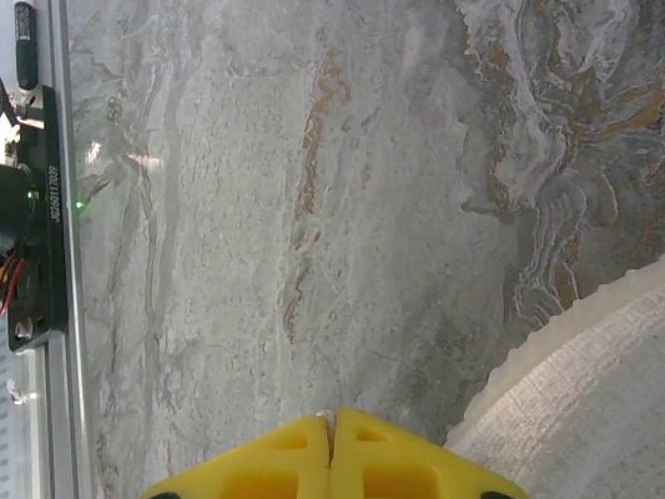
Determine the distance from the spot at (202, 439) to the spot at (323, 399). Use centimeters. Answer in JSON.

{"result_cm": 7.6}

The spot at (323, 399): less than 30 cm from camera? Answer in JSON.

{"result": true}

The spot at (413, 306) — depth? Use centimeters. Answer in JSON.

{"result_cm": 17.2}

